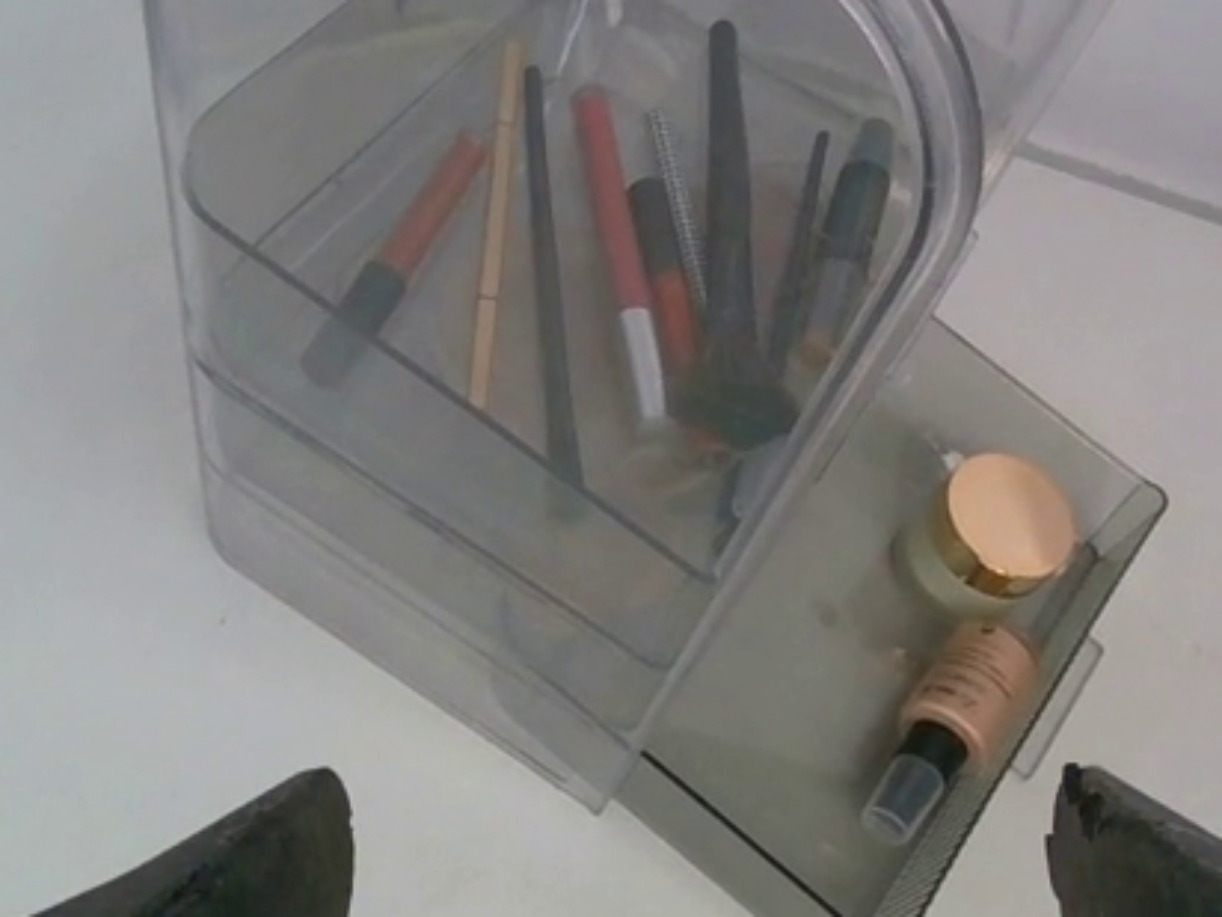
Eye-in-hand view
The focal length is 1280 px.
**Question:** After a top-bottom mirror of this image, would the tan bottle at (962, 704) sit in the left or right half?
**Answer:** right

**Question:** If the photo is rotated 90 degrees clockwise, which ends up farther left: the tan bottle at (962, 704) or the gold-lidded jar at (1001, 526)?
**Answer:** the tan bottle

